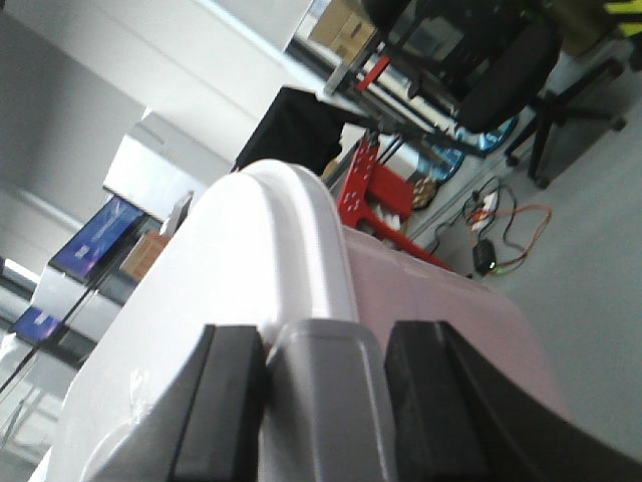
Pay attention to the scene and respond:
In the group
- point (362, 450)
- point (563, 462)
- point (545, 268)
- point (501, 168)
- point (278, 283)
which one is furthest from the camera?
point (501, 168)

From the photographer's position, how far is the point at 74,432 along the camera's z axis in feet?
0.93

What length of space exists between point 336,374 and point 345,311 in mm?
60

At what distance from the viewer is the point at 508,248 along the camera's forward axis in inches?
81.37

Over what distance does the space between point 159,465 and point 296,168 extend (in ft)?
0.51

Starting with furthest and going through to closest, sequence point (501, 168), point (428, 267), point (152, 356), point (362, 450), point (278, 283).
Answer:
point (501, 168)
point (428, 267)
point (152, 356)
point (278, 283)
point (362, 450)

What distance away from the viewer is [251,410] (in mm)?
88

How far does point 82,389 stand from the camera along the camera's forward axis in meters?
0.31

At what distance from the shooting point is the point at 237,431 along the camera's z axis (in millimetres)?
78

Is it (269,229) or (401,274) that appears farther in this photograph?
(401,274)

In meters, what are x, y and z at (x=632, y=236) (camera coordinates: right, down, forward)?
(0.944, 0.036, 1.514)

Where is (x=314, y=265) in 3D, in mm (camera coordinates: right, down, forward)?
(-2, 14, 172)

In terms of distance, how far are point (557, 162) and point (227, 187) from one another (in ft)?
6.99

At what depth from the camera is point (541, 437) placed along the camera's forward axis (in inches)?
2.83

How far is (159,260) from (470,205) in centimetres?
244.7

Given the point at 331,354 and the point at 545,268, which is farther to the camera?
the point at 545,268

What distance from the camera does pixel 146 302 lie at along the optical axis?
0.881 ft

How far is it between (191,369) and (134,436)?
0.060 ft

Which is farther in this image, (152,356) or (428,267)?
(428,267)

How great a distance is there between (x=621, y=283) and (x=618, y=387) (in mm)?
324

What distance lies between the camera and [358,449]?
0.09 metres

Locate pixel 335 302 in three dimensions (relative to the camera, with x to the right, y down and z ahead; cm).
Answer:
(0.5, 2.6, 16.3)

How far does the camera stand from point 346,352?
10.9 centimetres
